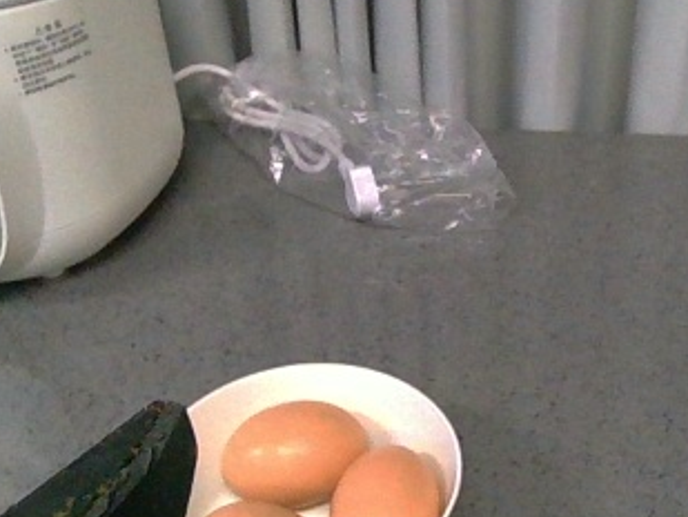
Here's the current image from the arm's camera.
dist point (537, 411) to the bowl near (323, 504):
12.1 cm.
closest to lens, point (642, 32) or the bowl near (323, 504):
The bowl near (323, 504).
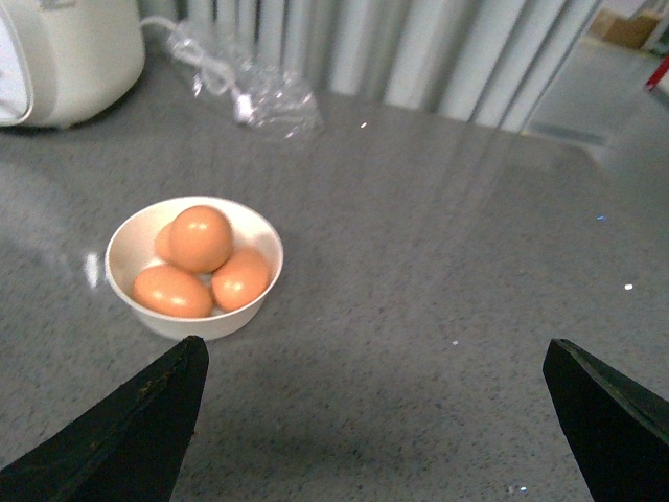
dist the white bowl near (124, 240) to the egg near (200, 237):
6.5 cm.
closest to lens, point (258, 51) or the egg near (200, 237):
The egg near (200, 237).
